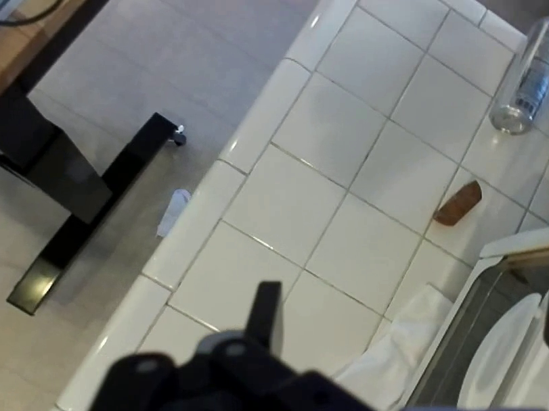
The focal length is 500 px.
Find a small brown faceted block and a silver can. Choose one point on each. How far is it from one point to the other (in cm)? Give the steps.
Small brown faceted block: pixel (466, 198), depth ~ 61.7 cm
Silver can: pixel (532, 73), depth ~ 62.4 cm
Difference across the image ~ 17.9 cm
Depth difference = 62.4 - 61.7 = 0.7 cm
Total distance = sqrt(difference across the image**2 + depth difference**2) = sqrt(17.9**2 + 0.7**2) = 17.9 cm
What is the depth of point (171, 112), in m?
1.53
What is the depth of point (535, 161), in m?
0.67
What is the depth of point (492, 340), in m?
0.41
